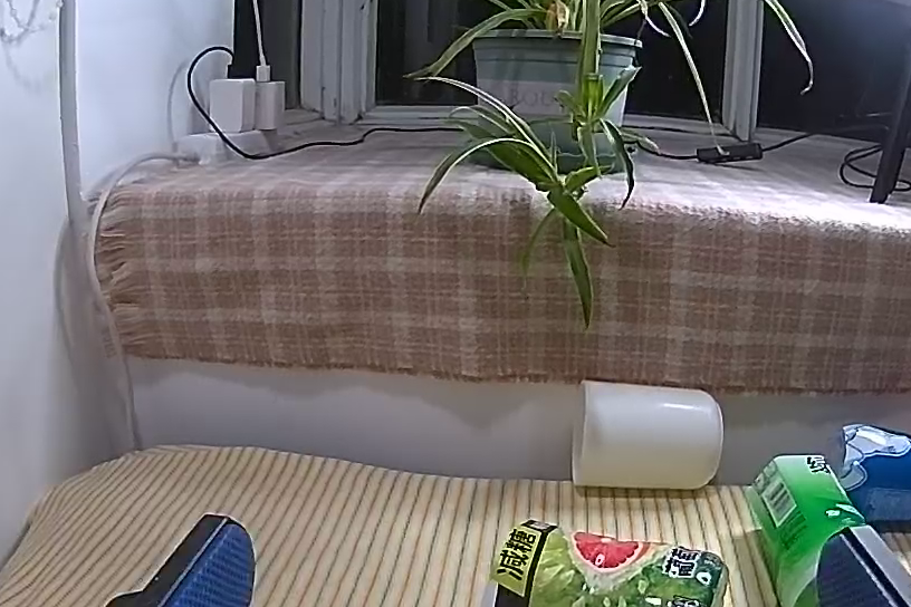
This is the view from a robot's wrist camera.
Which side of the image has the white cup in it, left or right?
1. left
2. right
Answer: 2. right
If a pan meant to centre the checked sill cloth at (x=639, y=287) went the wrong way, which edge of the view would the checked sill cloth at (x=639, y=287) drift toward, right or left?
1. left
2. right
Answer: 2. right
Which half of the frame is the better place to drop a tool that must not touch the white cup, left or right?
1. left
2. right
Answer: 1. left
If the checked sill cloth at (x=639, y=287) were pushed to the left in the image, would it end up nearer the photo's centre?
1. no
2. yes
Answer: 2. yes
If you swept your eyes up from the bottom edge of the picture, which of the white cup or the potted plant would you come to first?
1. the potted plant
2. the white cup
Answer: 2. the white cup
